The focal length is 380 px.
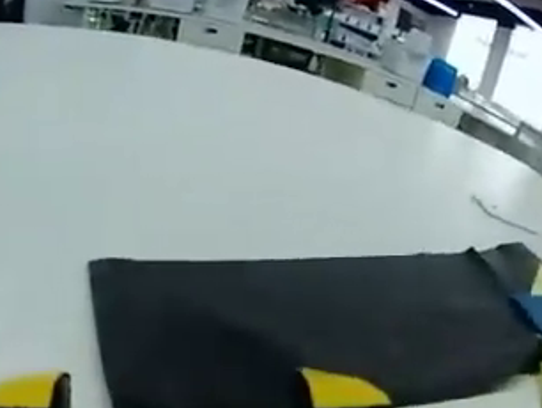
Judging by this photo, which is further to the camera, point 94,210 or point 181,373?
point 94,210

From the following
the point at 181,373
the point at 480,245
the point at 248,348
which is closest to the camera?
the point at 181,373

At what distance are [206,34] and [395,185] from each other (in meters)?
1.95

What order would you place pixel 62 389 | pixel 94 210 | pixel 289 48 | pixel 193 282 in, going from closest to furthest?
pixel 62 389
pixel 193 282
pixel 94 210
pixel 289 48

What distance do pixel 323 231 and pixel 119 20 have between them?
269.1 centimetres

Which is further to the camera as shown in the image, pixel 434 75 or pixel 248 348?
pixel 434 75

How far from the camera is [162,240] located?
0.686 feet

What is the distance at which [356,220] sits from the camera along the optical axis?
0.31 metres

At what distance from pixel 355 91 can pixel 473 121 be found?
2.60 m

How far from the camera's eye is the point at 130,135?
1.045 feet

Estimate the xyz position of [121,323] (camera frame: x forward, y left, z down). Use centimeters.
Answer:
(15.0, 6.5, 5.4)

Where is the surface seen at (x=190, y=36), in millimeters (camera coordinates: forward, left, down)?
(2018, 431, -994)

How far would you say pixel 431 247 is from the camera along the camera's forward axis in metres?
0.31

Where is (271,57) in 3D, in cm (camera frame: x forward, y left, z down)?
(315.4, -5.5, -128.8)

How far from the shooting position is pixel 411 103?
2.36 m

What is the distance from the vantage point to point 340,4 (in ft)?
18.32

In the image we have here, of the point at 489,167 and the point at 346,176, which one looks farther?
the point at 489,167

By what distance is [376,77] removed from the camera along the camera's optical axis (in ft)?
7.46

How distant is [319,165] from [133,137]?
0.618ft

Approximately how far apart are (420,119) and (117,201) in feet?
2.98

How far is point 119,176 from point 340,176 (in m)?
0.22

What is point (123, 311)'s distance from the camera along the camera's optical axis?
0.511 ft

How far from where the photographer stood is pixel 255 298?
7.59 inches
